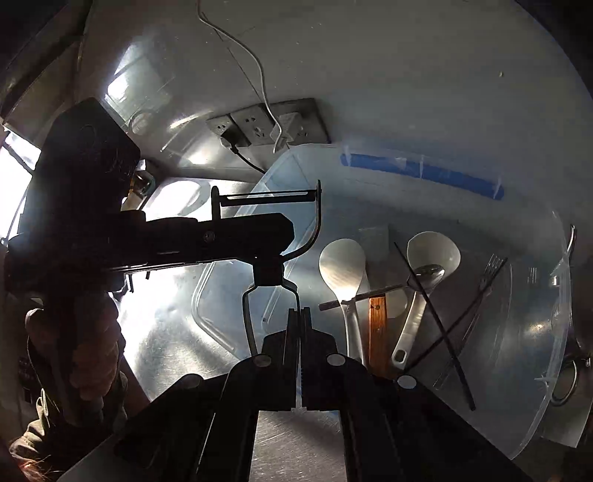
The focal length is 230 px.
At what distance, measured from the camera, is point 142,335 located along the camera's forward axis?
0.523m

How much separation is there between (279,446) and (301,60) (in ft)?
1.767

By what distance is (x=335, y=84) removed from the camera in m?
0.212

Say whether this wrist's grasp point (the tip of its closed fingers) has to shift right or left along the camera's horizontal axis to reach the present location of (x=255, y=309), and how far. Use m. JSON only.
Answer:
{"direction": "left", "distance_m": 0.067}

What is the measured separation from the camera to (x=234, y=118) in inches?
14.35

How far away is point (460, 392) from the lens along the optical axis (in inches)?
8.60

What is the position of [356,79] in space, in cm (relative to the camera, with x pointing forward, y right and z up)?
(19.3, 7.2, 20.1)

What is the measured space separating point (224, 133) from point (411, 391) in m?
0.500

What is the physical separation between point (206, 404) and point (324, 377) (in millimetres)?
44

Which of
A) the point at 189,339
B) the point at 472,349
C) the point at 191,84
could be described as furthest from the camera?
the point at 189,339

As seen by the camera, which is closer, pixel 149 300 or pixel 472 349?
pixel 472 349

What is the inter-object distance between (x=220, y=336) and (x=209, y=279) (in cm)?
13.6

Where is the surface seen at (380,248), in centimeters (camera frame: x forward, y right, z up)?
(35.7, 14.5, 1.4)

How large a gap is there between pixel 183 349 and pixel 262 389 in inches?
18.96

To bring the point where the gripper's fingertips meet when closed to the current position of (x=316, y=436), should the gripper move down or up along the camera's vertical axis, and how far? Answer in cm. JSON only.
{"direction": "down", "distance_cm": 22.9}

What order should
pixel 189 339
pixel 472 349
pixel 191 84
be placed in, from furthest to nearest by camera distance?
pixel 189 339
pixel 191 84
pixel 472 349

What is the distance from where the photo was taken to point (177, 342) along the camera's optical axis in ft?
1.540

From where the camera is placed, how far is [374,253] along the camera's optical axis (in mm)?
356

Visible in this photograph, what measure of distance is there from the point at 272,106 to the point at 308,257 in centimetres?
26.4

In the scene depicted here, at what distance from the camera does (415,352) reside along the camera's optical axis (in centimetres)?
26.9

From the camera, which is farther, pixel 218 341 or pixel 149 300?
pixel 149 300

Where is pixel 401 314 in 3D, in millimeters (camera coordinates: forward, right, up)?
(291, 156, -82)

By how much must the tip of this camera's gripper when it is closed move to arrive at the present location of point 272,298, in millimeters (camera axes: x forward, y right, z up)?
(265, -36, -36)

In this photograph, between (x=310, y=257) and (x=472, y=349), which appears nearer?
(x=472, y=349)

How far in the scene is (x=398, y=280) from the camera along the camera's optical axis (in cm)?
32.2

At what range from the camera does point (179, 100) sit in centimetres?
37.0

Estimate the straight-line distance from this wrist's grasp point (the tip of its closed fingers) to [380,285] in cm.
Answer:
23.9
